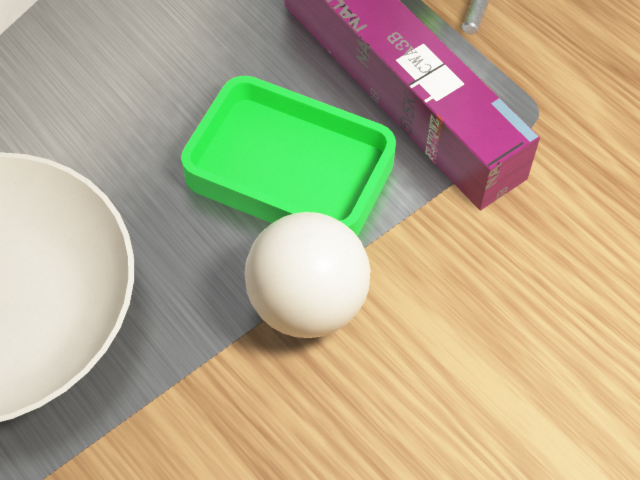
<question>The ball located at [307, 275] further away than the tray located at [287, 155]?</question>
<answer>no</answer>
<question>What is the distance between the camera and the spot at pixel [617, 131]? No need to be exact.</question>
<answer>~68 centimetres</answer>
<question>Could you estimate how far the spot at pixel [552, 367] is from the camera? No need to be exact.</question>
<answer>~60 centimetres</answer>
